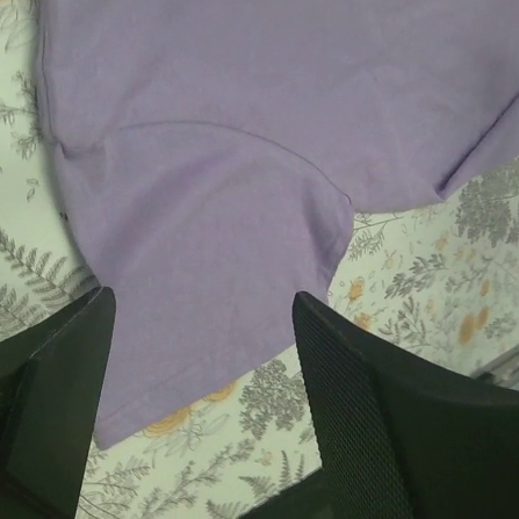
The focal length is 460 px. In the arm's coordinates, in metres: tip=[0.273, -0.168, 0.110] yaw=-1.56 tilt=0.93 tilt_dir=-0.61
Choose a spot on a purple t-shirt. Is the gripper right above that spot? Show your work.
Purple t-shirt: at (231, 106)
Where the gripper would land: (87, 258)
Offset right in the picture ≈ 0.085 m
Offset up in the picture ≈ 0.077 m
Picture right, in the arm's axes = (cos(yaw), sin(yaw)) = (cos(-1.56), sin(-1.56)) = (0.011, -1.000)
Picture up, in the arm's axes = (-sin(yaw), cos(yaw)) = (1.000, 0.011)
Move = offset right × picture right + offset up × picture up = 0.085 × (0.011, -1.000) + 0.077 × (1.000, 0.011) = (0.078, -0.084) m
New position = tip + move = (0.273, -0.168) + (0.078, -0.084) = (0.351, -0.252) m
Length of the move = √(0.078² + (-0.084)²) = 0.115 m
Lined up (within 0.02 m)? 0.115 ≥ 0.02, so no
